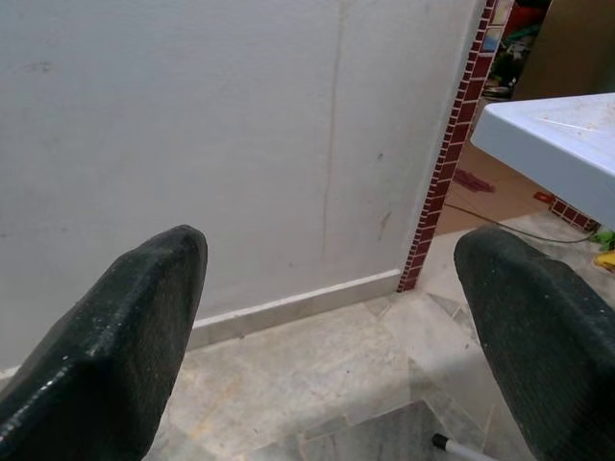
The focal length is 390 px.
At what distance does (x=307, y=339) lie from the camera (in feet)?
3.268

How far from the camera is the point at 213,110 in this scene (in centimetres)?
65.3

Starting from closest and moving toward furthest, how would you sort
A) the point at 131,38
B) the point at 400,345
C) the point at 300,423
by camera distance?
the point at 131,38 < the point at 300,423 < the point at 400,345

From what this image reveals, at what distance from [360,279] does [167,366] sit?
3.343 ft

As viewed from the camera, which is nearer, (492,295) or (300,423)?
(492,295)

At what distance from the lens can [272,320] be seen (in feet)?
3.290

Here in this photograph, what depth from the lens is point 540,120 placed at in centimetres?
39.0

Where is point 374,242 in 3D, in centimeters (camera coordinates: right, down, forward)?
(17.3, 3.8, 100.9)

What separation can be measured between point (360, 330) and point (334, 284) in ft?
0.457

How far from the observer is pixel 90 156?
0.612m

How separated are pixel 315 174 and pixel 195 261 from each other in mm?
738

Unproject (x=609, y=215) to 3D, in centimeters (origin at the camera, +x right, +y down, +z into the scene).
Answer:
(24.4, -1.0, 31.1)

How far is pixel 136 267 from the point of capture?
0.071m

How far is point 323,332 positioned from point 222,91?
2.145ft

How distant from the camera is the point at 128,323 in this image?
6.1cm

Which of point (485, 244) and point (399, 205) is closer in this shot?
point (485, 244)

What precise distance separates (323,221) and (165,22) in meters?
0.505

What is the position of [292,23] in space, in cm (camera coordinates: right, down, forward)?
(-2.5, -33.3, 62.7)

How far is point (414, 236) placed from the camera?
1.041 metres

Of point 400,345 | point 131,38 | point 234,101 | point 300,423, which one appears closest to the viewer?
point 131,38

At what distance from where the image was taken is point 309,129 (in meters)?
0.752

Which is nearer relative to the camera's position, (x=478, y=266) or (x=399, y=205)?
(x=478, y=266)

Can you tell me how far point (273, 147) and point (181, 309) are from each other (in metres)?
0.683
